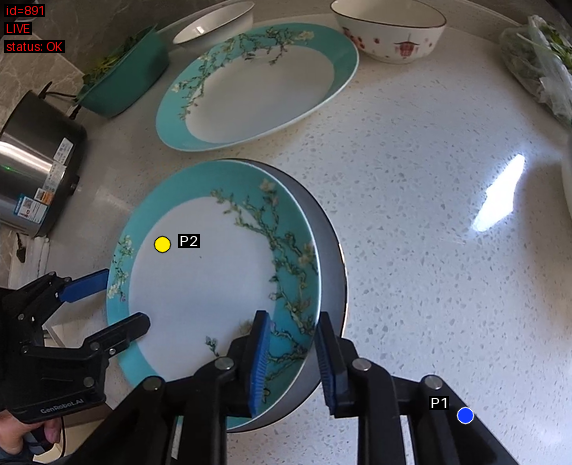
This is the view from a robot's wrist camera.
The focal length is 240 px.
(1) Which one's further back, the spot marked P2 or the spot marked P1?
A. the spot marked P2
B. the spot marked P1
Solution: A
